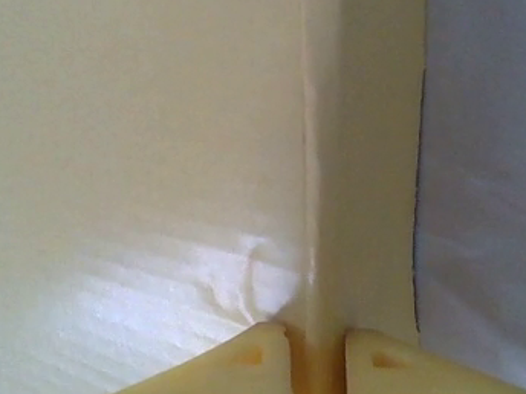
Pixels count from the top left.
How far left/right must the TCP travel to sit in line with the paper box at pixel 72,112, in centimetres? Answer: 4.6 centimetres left
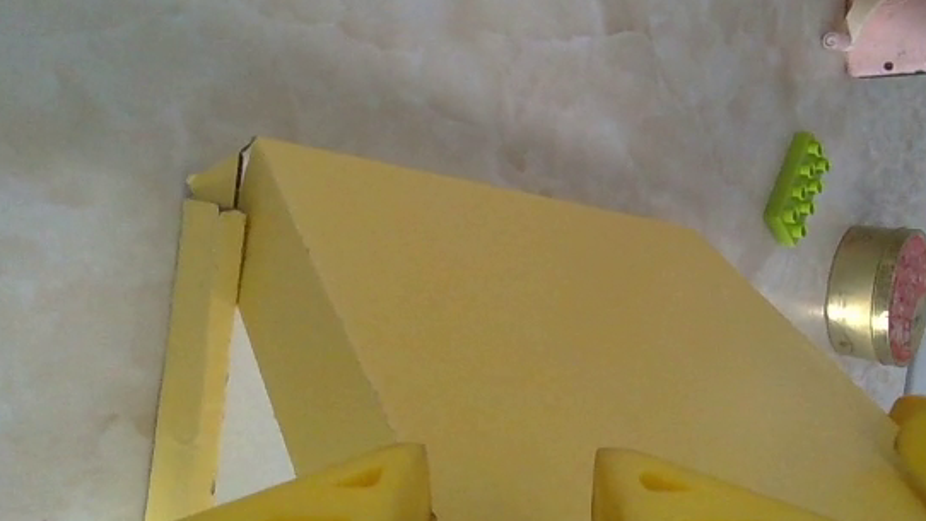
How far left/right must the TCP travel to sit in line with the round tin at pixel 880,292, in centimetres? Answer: 24.3 centimetres right
